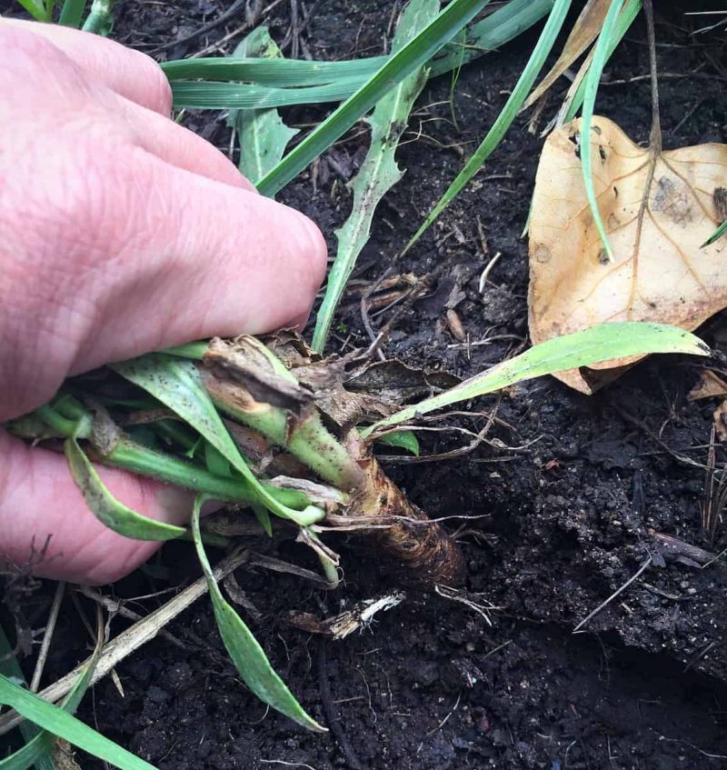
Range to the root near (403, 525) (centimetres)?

20

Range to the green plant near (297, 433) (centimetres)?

18

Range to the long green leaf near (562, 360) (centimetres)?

19

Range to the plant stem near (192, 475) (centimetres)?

18

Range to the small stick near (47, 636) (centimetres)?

21

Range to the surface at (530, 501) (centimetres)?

21

